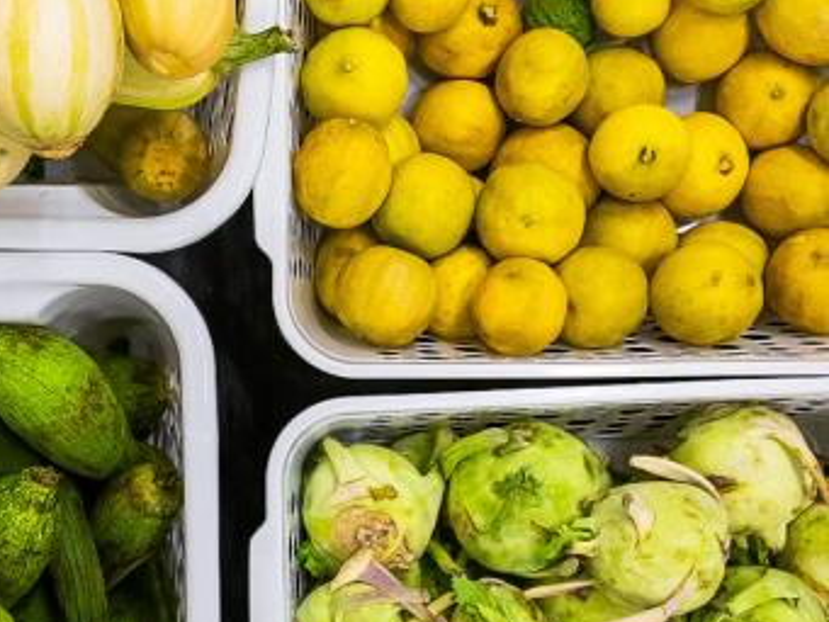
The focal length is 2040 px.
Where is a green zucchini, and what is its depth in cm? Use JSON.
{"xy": [47, 394], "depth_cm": 93.7}
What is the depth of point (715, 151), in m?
1.100
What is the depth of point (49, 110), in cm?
86.3
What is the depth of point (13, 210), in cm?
99.1
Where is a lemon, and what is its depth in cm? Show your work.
Location: (356, 76)
Endpoints: (302, 76), (407, 78)
Apparent size = √((407 - 302)² + (78 - 76)²) = 105 px
Actual size ≈ 5.4 cm
Distance = focal length · actual size / apparent size = 2040 · 5.4 / 105 = 104.9 cm
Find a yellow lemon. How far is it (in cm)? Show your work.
Location: (528, 212)
Endpoints: (477, 205), (582, 222)
Apparent size = √((582 - 477)² + (222 - 205)²) = 106 px
Actual size ≈ 5.5 cm
Distance = focal length · actual size / apparent size = 2040 · 5.5 / 106 = 105.8 cm
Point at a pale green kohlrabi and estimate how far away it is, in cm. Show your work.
Location: (521, 496)
Endpoints: (448, 499), (606, 489)
Apparent size = √((606 - 448)² + (499 - 489)²) = 158 px
Actual size ≈ 7.7 cm
Distance = focal length · actual size / apparent size = 2040 · 7.7 / 158 = 99.4 cm
